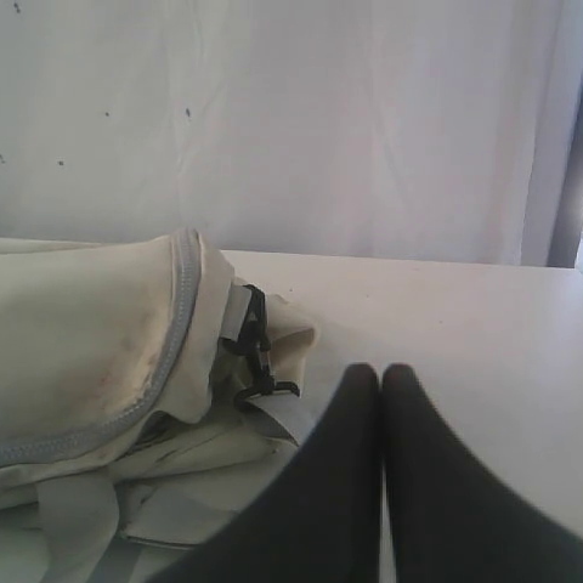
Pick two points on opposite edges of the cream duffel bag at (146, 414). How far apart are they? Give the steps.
Actual size ≈ 19.2 cm
Edge pixels: (146, 242), (146, 542)
Size in the image = 542 - 242 = 300 px
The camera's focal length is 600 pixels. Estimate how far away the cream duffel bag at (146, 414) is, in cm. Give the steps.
Depth = focal length * actual size / size in the image = 600 * 19.2 / 300 = 38.4 cm
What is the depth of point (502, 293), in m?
0.703
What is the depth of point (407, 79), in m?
0.721
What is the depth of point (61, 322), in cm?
36.4
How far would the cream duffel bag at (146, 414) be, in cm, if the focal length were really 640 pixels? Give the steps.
Depth = focal length * actual size / size in the image = 640 * 19.2 / 300 = 41.0 cm
